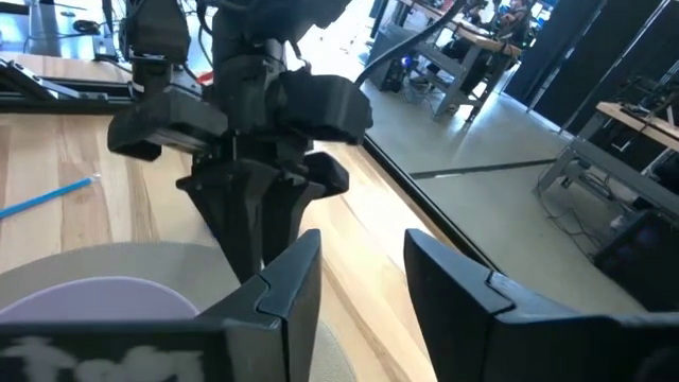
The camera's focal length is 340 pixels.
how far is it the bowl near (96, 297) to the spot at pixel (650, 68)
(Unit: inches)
184 inches
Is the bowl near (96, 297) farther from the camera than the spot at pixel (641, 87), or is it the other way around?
the spot at pixel (641, 87)
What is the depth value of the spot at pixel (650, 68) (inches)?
133 inches
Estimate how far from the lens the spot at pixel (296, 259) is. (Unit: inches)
3 inches
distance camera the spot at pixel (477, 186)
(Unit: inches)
104 inches
